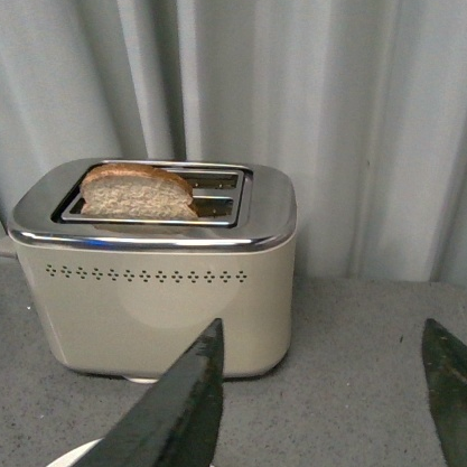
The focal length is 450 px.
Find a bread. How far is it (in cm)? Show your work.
Location: (136, 193)
Opposite edges: (80, 189), (191, 194)
Size in the image = √((191 − 80)² + (194 − 189)²) = 111 px
Physical size ≈ 9.0 cm
Distance from the camera = focal length × physical size ÷ size in the image = 450 × 9.0 ÷ 111 = 36.5 cm
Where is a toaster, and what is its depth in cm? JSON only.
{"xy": [160, 282], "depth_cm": 37.6}
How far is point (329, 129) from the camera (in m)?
0.521
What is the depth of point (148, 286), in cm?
37.8
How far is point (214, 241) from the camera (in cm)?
35.8
